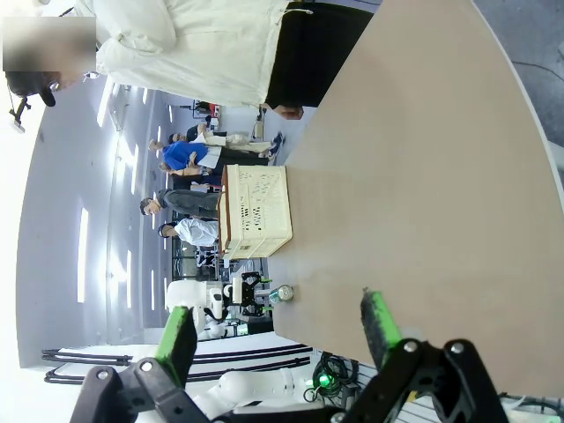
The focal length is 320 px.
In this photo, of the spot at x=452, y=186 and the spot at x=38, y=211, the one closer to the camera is the spot at x=452, y=186.
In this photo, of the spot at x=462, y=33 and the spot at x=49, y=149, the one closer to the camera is the spot at x=462, y=33.
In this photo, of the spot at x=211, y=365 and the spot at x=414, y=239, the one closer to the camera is the spot at x=414, y=239.
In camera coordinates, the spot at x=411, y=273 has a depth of 44.3 cm.
